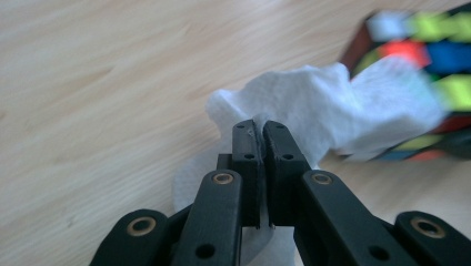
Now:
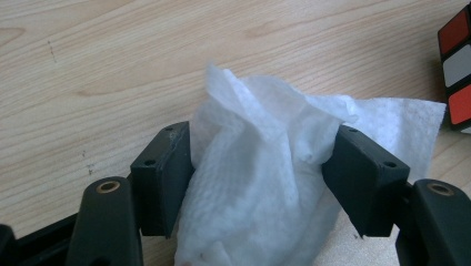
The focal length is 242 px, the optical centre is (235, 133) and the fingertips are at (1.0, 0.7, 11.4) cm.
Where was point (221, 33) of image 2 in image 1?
[168, 98]
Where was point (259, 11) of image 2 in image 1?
[197, 77]
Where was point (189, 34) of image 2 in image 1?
[143, 101]
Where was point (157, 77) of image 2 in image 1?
[121, 138]
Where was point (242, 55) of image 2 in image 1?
[186, 114]
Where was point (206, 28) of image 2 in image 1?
[156, 95]
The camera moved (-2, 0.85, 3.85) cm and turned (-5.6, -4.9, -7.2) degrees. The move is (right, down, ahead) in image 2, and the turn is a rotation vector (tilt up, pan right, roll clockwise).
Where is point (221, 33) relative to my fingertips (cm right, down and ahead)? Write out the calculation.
In image 1: (168, 98)
Lens distortion: small
Corrected for the turn = (168, 98) rotated by (5.6, 4.9, 7.2) degrees = (195, 67)
Parallax in y = 67 - 33 = 34 px
Pixels from centre = 67 - 133 = -66 px
Depth = (focal length × move down - pixels from centre × move ahead) / parallax = (242 × 0.85 - (-66) × 3.85) / 34 = (205.7 - (-254.1)) / 34 = 459.8 / 34 = 13.5 cm
Right of the camera = (x - centre x) × depth / focal length = (221 - 235) × 13.5 / 242 = -0.8 cm
Down from the camera = (y - centre y) × depth / focal length = (33 - 133) × 13.5 / 242 = -5.6 cm
Offset = (right, down, depth) - fingertips = (-0.8, -5.6, 13.5) - (1.0, 0.7, 11.4) = (-1.8, -6.3, 2.1) cm
Between the fingers? no
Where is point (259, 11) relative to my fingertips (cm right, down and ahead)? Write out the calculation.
In image 1: (197, 77)
Lens distortion: small
Corrected for the turn = (197, 77) rotated by (5.6, 4.9, 7.2) degrees = (226, 49)
Parallax in y = 49 - 11 = 38 px
Pixels from centre = 49 - 133 = -84 px
Depth = (focal length × move down - pixels from centre × move ahead) / parallax = (242 × 0.85 - (-84) × 3.85) / 38 = (205.7 - (-323.4)) / 38 = 529.1 / 38 = 13.9 cm
Right of the camera = (x - centre x) × depth / focal length = (259 - 235) × 13.9 / 242 = 1.4 cm
Down from the camera = (y - centre y) × depth / focal length = (11 - 133) × 13.9 / 242 = -7.0 cm
Offset = (right, down, depth) - fingertips = (1.4, -7.0, 13.9) - (1.0, 0.7, 11.4) = (0.4, -7.7, 2.5) cm
Between the fingers? no
